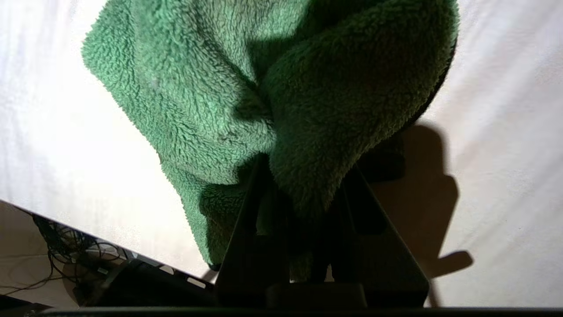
Estimate the depth separation of point (110,164) relative to point (508,124).
[1] 34 mm
[2] 55 mm
[1] 34 mm
Estimate the depth separation of point (119,150) relative to point (532,101).
[1] 7 mm
[2] 34 mm
[3] 16 mm
[2] 34 mm
How far does the camera sit from point (517,204)?
[1] 209 mm
[2] 94 mm
[3] 140 mm
[3] 140 mm
dist point (517,204) to point (508,124)?
[1] 70 mm
[2] 187 mm
[3] 114 mm
[4] 43 mm
[4] 43 mm
is point (472,229) closer than 80 mm to the camera
[1] No
[2] Yes
[1] No
what is distance of point (95,89) to the camera
[1] 244 mm
[2] 148 mm
[2] 148 mm
